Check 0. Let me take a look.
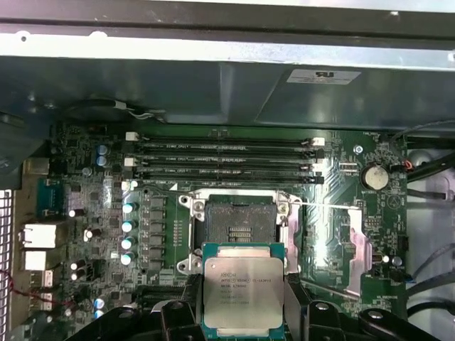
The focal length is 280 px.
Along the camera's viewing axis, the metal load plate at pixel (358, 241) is eighteen centimetres out.
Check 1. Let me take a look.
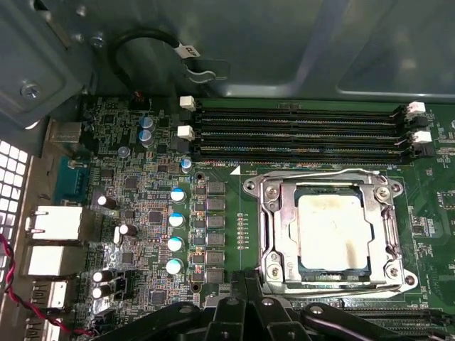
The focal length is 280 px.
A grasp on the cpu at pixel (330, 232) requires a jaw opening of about four centimetres.
